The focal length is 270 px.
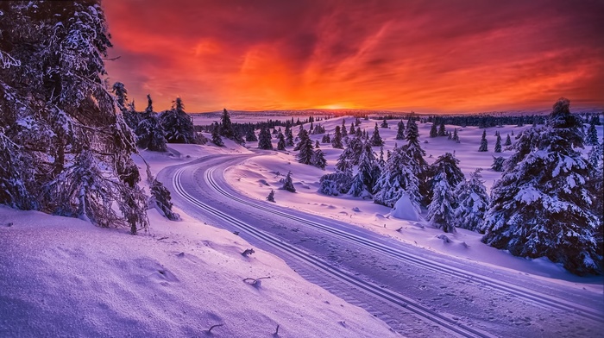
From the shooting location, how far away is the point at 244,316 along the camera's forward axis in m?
4.09

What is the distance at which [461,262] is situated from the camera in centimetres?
955

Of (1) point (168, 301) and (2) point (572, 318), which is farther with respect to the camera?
(2) point (572, 318)

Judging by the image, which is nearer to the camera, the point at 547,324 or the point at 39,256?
the point at 39,256

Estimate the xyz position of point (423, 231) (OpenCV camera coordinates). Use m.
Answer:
(7.18, 3.71, 15.98)

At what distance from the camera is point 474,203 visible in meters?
19.8

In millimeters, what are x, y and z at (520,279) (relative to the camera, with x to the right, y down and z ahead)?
(6579, 3335, 8117)

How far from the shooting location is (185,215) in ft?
42.5

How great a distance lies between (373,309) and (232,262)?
381 centimetres

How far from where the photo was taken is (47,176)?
5.93 metres

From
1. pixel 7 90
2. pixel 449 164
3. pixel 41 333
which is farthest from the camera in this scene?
pixel 449 164

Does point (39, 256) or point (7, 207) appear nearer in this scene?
point (39, 256)

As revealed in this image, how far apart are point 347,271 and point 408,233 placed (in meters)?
7.50

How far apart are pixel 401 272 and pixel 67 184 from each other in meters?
9.43

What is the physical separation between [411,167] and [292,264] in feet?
68.4

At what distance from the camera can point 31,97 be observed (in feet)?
18.5

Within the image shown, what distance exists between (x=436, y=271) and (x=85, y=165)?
10.2 metres

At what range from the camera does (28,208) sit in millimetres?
5391

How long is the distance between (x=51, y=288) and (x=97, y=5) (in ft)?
18.5

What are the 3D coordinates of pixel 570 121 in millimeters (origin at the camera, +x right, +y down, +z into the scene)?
(9267, -1651, 9305)

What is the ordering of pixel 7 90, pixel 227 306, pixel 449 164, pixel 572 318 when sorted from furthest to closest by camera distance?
pixel 449 164, pixel 572 318, pixel 7 90, pixel 227 306

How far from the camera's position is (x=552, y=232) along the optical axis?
11031 mm

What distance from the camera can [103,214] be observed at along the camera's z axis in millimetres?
6090
